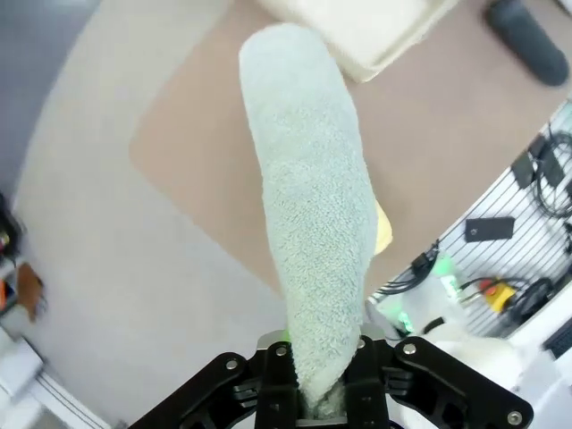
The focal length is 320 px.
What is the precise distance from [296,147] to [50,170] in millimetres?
2132

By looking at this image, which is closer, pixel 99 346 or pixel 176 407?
pixel 176 407

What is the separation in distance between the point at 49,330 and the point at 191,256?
1848mm

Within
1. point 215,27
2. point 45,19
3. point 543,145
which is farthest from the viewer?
point 45,19

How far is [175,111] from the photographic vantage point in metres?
0.581

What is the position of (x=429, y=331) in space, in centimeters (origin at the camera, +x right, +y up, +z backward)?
(30.9, -24.0, -61.6)

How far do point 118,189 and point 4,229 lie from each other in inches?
47.02

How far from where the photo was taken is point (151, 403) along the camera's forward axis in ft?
7.573

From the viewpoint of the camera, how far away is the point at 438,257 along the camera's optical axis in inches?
29.79

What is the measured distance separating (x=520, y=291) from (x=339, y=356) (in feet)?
3.037

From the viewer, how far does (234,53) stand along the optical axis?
1.740 ft

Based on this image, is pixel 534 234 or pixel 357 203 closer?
pixel 357 203

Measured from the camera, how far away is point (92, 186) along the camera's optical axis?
1649mm

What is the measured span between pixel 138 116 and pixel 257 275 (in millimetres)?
1229

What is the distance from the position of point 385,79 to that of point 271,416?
0.558 metres

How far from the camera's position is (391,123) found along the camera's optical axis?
541 mm

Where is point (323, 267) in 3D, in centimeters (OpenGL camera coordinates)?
(1.4, -1.8, -11.7)

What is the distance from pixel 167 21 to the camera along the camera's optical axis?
129.5cm

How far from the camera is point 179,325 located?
1902mm

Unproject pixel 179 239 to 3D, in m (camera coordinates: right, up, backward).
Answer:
(-0.568, -0.114, -1.680)

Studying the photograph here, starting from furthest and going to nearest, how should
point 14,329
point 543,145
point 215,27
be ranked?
point 14,329
point 543,145
point 215,27

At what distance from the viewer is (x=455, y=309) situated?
26.21 inches

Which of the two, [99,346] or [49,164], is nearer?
[49,164]
